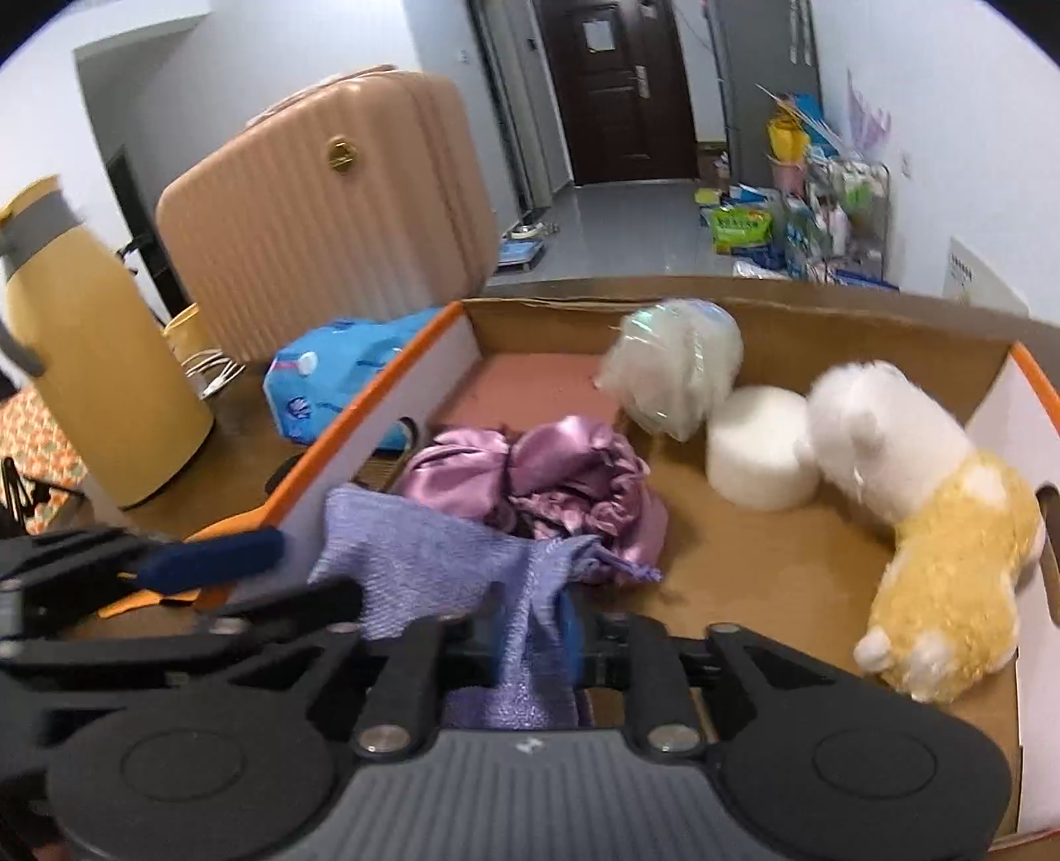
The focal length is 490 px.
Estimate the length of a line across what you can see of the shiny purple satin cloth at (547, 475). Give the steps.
True size ≈ 10.5 cm
Edge pixels: (426, 447), (660, 502)
Size in pixels = sqrt((660 - 426)^2 + (502 - 447)^2) = 240 px
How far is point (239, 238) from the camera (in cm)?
33.8
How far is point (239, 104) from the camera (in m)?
1.97
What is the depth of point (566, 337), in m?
0.27
